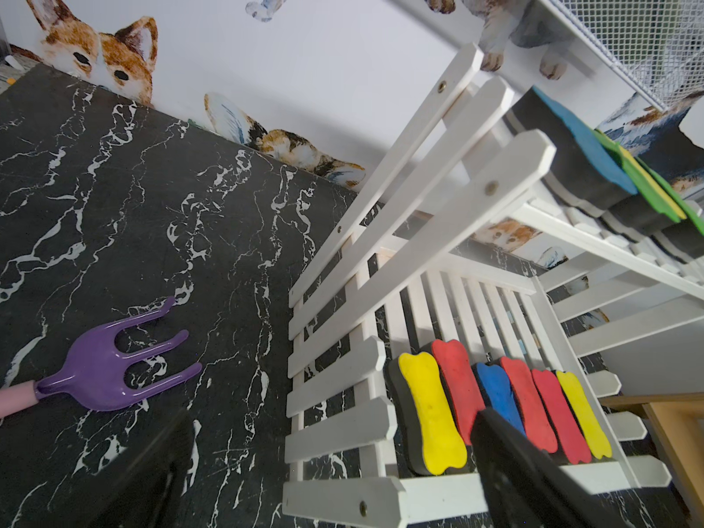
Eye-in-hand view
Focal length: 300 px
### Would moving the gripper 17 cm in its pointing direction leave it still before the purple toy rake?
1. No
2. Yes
1. No

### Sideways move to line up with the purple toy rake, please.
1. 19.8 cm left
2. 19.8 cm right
1. 19.8 cm left

